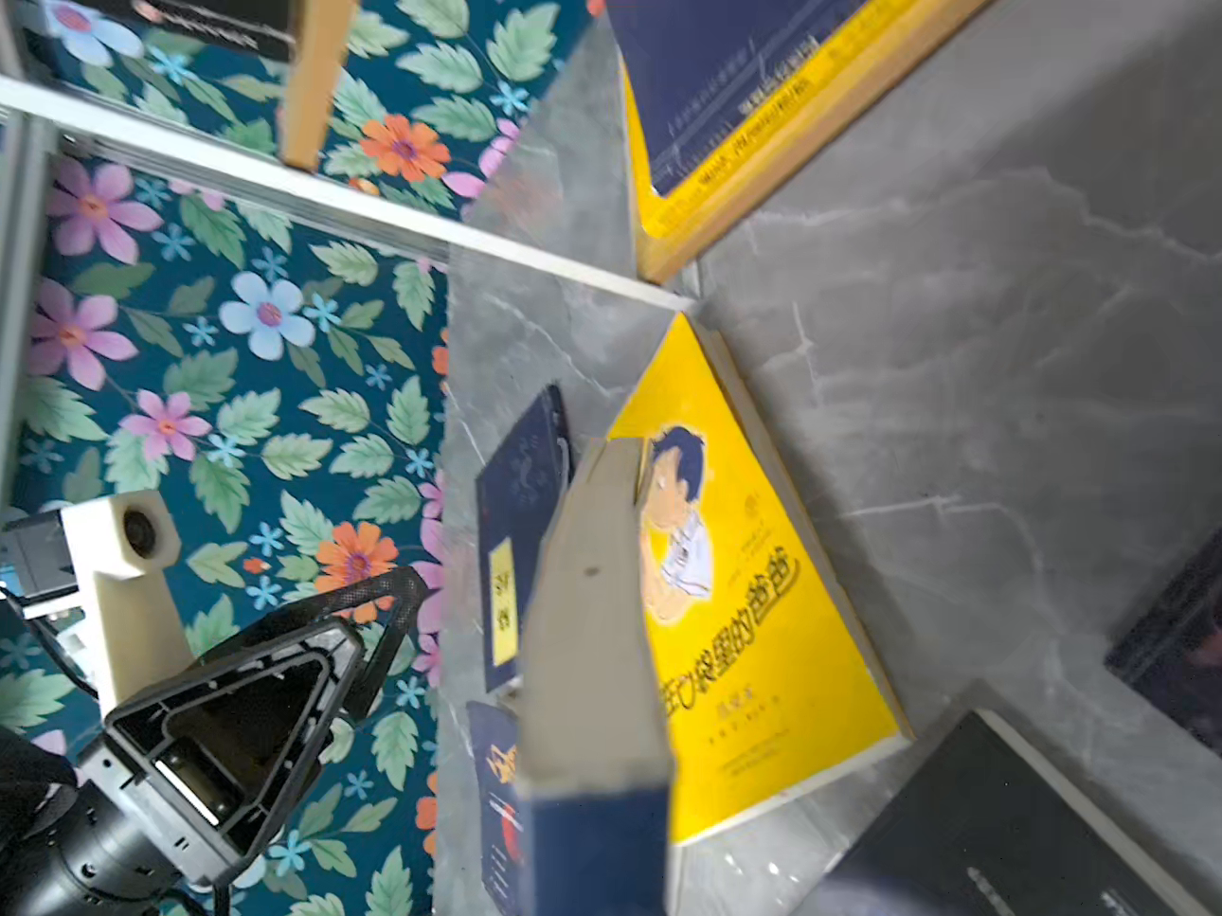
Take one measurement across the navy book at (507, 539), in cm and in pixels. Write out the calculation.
Actual size ≈ 18.2 cm
Opposite edges: (484, 626), (548, 386)
Size in pixels = √((548 − 484)² + (626 − 386)²) = 248 px
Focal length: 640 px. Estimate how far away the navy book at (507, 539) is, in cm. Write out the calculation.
Distance = focal length × actual size / size in pixels = 640 × 18.2 / 248 = 47.0 cm
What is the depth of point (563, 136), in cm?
50.6
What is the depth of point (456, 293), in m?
0.701
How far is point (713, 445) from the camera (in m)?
0.308
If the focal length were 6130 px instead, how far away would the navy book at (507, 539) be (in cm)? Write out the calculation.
Distance = focal length × actual size / size in pixels = 6130 × 18.2 / 248 = 449.9 cm
